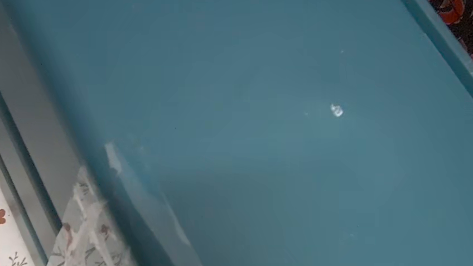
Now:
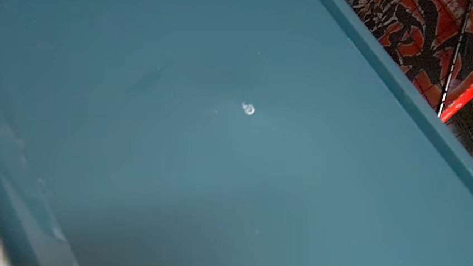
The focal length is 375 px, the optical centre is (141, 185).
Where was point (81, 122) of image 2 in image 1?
[143, 60]
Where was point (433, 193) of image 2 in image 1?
[470, 147]
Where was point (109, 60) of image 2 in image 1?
[167, 4]
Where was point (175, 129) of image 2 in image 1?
[228, 72]
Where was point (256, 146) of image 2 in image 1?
[303, 92]
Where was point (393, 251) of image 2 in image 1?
[429, 197]
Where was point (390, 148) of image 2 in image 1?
[430, 102]
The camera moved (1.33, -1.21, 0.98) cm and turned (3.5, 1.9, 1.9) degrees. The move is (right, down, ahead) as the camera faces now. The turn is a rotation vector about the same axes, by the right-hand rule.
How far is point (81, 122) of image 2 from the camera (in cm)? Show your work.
Same point in image 1: (143, 60)
Lens distortion: small, but non-square pixels can throw off triangulation
Depth ≈ 11.0 cm
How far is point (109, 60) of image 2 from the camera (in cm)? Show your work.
Same point in image 1: (167, 4)
Lens distortion: small, but non-square pixels can throw off triangulation
Depth ≈ 12.2 cm
